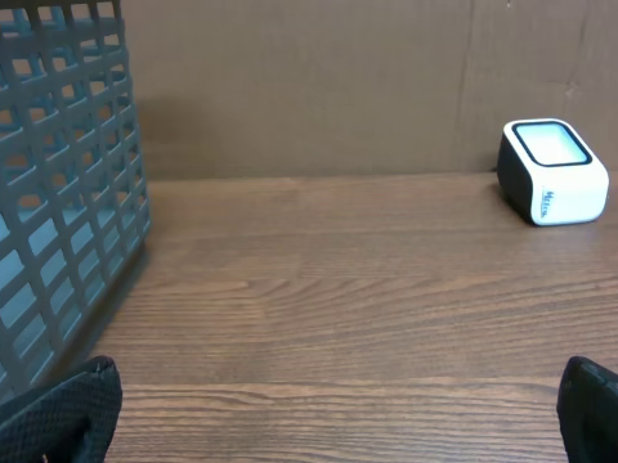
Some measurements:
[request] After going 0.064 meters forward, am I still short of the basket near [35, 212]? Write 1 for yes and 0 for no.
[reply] 1
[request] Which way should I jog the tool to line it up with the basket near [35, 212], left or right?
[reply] Confirmed: left.
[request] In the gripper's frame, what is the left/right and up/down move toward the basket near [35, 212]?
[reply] It's 0.173 meters left and 0.023 meters down.
